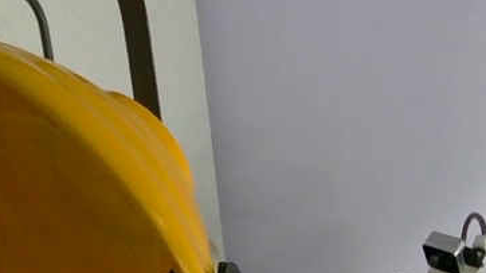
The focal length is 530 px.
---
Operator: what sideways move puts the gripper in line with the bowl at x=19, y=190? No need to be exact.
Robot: left 6 cm
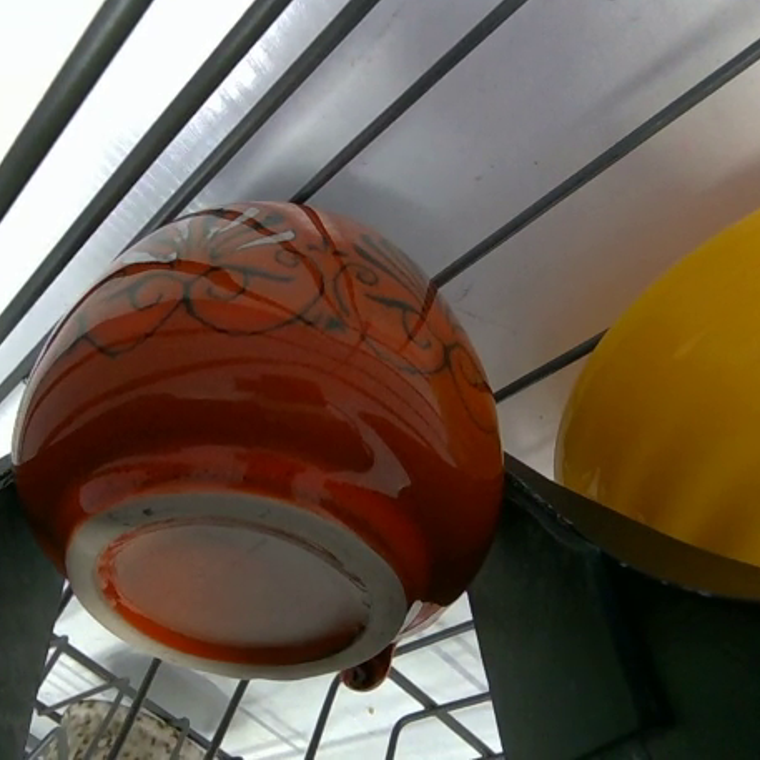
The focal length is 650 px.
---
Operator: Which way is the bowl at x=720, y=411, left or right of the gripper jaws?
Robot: right
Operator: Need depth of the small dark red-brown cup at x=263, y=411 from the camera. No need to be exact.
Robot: 9 cm
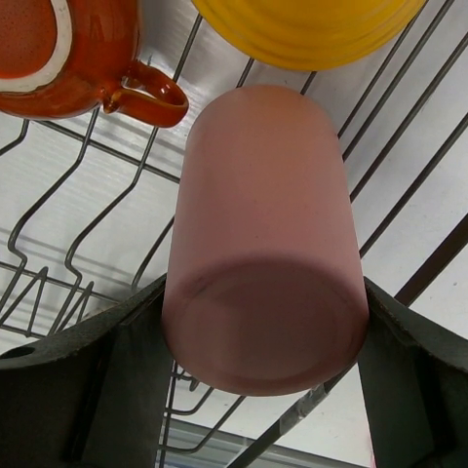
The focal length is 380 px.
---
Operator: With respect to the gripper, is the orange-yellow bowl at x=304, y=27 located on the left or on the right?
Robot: right
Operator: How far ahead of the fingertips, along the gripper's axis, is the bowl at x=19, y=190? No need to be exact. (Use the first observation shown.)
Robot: 2 cm
